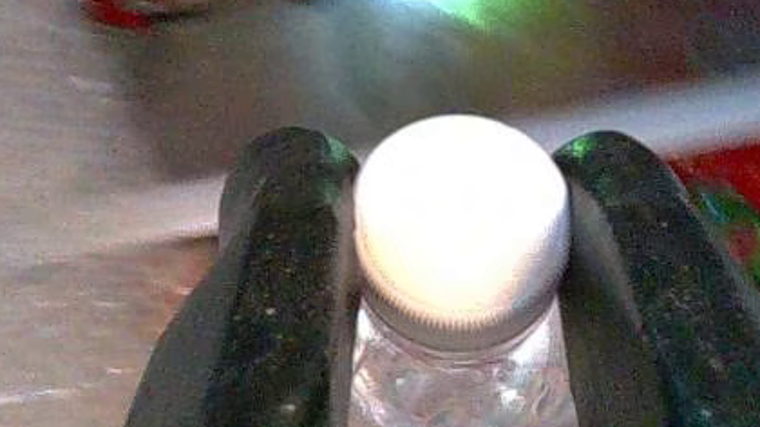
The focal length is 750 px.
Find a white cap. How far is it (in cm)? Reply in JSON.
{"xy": [462, 212], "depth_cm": 8.4}
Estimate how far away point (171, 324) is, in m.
0.069
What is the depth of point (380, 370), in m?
0.101
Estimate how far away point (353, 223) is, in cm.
8.1
